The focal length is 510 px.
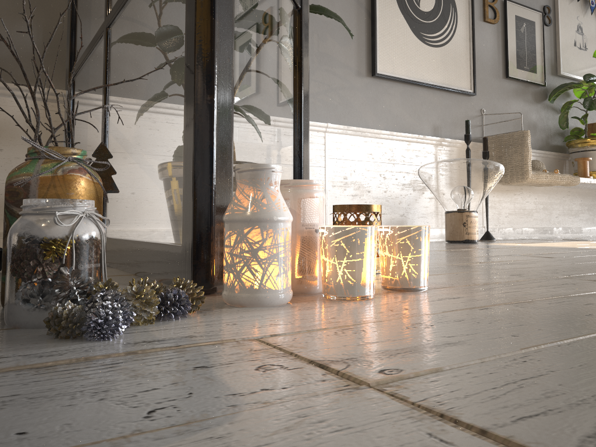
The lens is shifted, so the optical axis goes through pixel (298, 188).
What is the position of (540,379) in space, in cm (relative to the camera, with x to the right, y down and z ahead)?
(16, 13, 34)

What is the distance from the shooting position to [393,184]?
2.79 meters

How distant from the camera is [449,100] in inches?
121

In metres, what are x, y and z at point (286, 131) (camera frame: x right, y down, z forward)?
(-0.03, -0.13, 1.17)

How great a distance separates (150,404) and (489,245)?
7.50 ft

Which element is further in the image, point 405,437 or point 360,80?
point 360,80

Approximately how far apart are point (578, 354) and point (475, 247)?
1.90 meters

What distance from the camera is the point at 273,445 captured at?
0.78 feet

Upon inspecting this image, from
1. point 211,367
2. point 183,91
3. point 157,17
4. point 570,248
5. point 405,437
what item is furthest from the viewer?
point 570,248

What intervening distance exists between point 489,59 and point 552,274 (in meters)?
2.57

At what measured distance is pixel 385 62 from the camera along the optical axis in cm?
278

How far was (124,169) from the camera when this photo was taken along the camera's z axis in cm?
117

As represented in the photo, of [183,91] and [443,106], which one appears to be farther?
[443,106]

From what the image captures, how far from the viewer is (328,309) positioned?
0.61 metres

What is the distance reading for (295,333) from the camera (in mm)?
480

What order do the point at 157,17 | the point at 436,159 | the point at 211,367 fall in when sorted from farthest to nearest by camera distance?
the point at 436,159 → the point at 157,17 → the point at 211,367

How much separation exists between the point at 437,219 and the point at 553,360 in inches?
104

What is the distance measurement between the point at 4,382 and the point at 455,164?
7.86ft

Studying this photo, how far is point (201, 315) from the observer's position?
57cm

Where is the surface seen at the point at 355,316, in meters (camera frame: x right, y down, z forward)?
(0.06, 0.14, 0.57)

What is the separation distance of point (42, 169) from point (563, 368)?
0.57 m

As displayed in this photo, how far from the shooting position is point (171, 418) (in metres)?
0.27

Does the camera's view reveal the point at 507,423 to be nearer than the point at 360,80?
Yes
